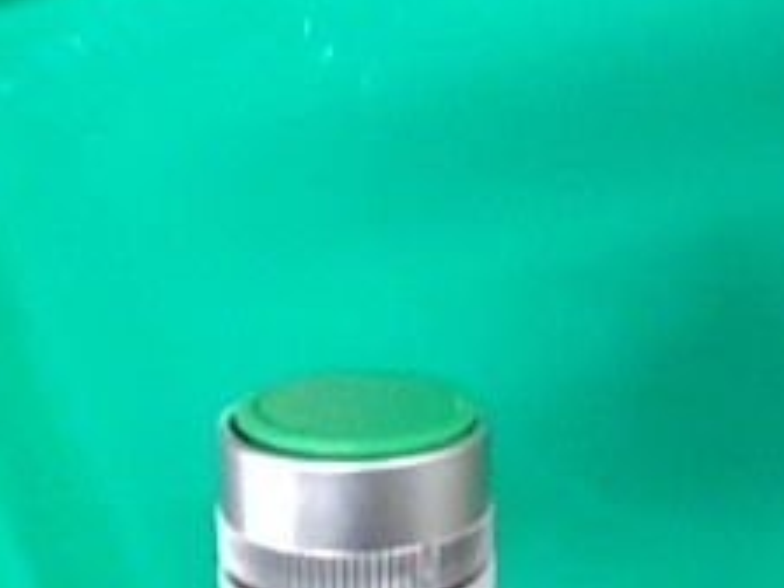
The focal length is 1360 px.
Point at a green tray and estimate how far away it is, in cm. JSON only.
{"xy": [649, 50], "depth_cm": 28.8}
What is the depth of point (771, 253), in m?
0.303
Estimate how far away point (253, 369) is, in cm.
30.7
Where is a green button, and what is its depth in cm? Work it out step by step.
Location: (362, 414)
Endpoints: (232, 416), (477, 416)
Span in the image = 477 - 232 = 245 px
Actual span ≈ 2.5 cm
Depth = focal length · actual span / span in the image = 1360 · 2.5 / 245 = 13.9 cm
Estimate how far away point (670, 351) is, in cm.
30.9
